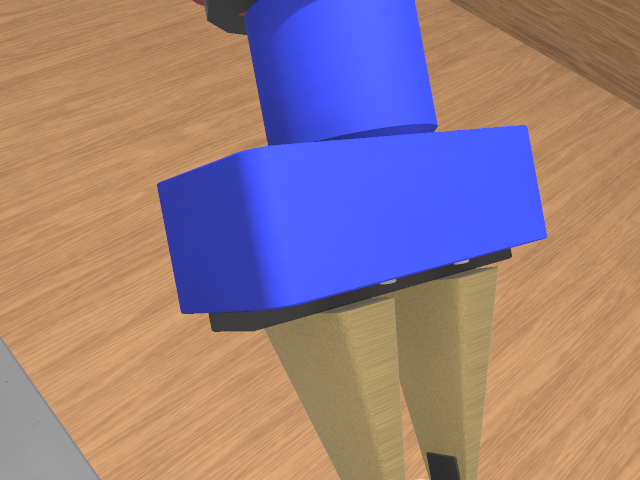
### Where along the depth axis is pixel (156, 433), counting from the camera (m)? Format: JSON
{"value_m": 1.209}

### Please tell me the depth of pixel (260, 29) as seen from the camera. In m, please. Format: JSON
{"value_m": 0.216}

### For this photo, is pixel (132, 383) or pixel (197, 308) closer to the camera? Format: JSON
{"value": "pixel (197, 308)"}

